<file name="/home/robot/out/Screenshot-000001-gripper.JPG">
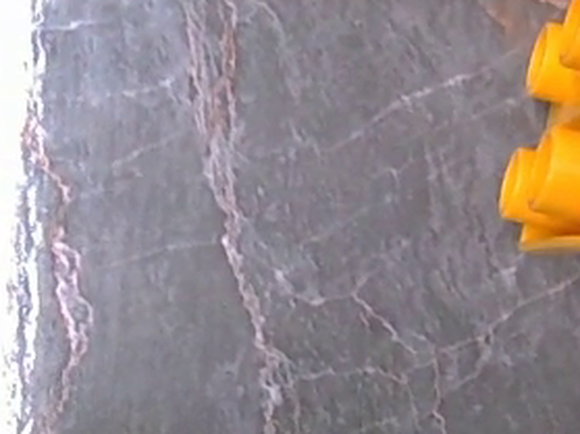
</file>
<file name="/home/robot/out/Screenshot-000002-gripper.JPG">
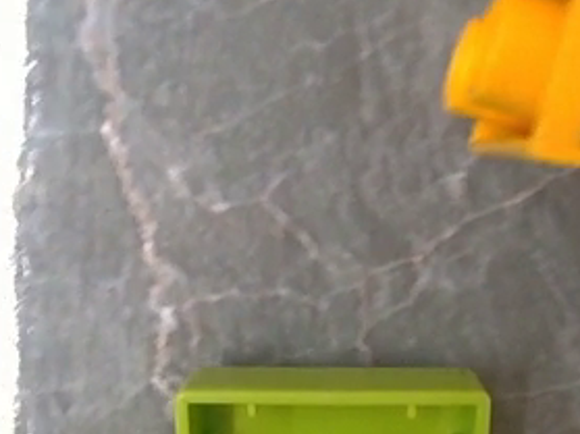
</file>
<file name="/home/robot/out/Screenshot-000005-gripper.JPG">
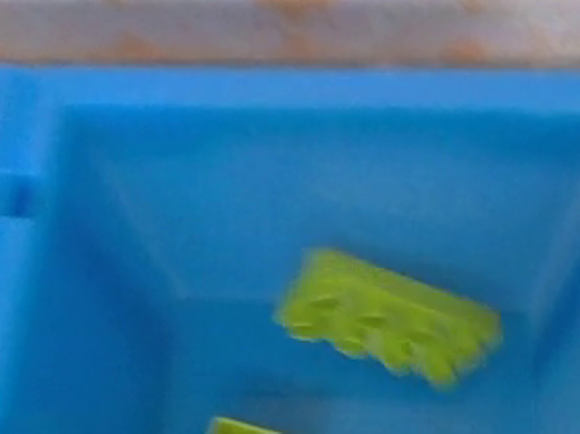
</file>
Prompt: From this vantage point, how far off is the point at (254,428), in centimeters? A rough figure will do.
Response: Roughly 24 cm

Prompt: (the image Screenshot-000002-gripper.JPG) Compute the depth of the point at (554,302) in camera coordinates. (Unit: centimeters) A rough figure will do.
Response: Roughly 9 cm

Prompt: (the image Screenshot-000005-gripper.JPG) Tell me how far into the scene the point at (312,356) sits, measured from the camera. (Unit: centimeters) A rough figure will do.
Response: Roughly 28 cm

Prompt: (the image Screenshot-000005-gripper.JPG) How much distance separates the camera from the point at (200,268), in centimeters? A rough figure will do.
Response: Roughly 27 cm

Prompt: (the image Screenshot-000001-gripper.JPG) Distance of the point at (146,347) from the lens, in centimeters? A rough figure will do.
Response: Roughly 11 cm

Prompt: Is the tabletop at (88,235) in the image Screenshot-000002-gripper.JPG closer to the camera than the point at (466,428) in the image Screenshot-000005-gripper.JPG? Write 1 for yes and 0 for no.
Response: 1

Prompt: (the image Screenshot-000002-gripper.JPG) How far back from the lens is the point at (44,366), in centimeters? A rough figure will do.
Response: Roughly 10 cm

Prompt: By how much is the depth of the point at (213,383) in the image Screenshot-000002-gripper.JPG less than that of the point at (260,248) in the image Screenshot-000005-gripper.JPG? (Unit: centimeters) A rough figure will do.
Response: 17 cm

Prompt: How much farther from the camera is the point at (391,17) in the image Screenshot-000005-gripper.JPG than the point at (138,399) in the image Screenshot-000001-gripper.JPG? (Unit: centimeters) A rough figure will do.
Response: 22 cm

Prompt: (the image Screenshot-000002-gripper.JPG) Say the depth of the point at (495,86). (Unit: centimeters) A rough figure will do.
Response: Roughly 6 cm

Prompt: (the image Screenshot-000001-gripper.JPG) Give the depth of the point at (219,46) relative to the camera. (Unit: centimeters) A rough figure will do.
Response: Roughly 11 cm

